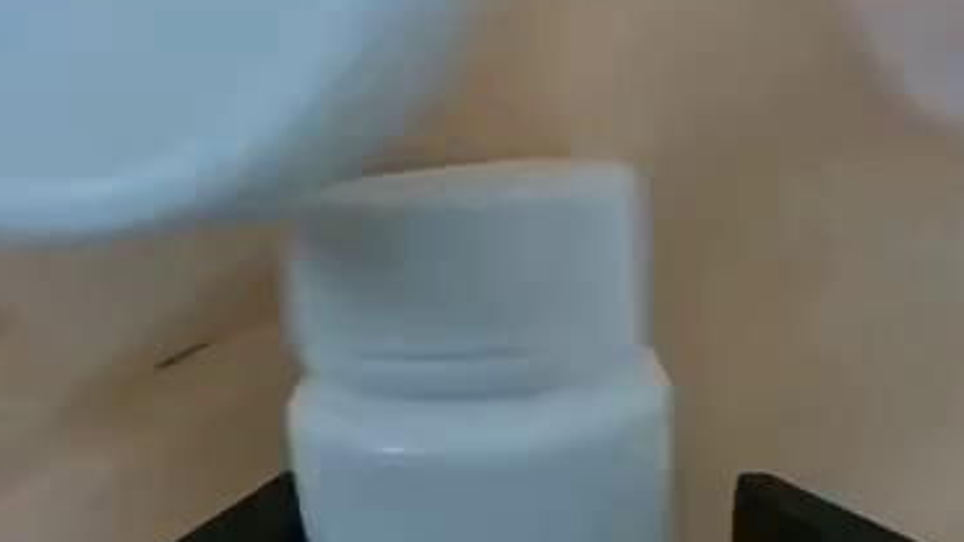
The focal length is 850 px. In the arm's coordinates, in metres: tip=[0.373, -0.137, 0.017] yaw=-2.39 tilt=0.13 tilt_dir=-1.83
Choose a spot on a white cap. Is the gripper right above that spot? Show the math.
White cap: pixel (465, 267)
Where the gripper would land: (531, 511)
Error right in the picture ≈ -0.011 m
Error up in the picture ≈ 0.035 m
Picture right, in the arm's axes = (cos(yaw), sin(yaw)) = (cos(-2.39), sin(-2.39)) = (-0.731, -0.683)
Picture up, in the arm's axes = (-sin(yaw), cos(yaw)) = (0.683, -0.731)
Move = error right × picture right + error up × picture up = -0.011 × (-0.731, -0.683) + 0.035 × (0.683, -0.731) = (0.032, -0.018) m
Target = tip + move = (0.373, -0.137) + (0.032, -0.018) = (0.405, -0.155) m
Distance to move = √(0.032² + (-0.018)²) = 0.037 m
Lined up (within 0.02 m)? 0.037 ≥ 0.02, so no
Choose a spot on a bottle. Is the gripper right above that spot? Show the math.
Bottle: pixel (483, 397)
Where the gripper would land: (531, 511)
Error right in the picture ≈ -0.009 m
Error up in the picture ≈ 0.022 m
Picture right, in the arm's axes = (cos(yaw), sin(yaw)) = (cos(-2.39), sin(-2.39)) = (-0.731, -0.683)
Picture up, in the arm's axes = (-sin(yaw), cos(yaw)) = (0.683, -0.731)
Move = error right × picture right + error up × picture up = -0.009 × (-0.731, -0.683) + 0.022 × (0.683, -0.731) = (0.022, -0.010) m
Target = tip + move = (0.373, -0.137) + (0.022, -0.010) = (0.395, -0.147) m
Distance to move = √(0.022² + (-0.010)²) = 0.024 m
Lined up (within 0.02 m)? 0.024 ≥ 0.02, so no
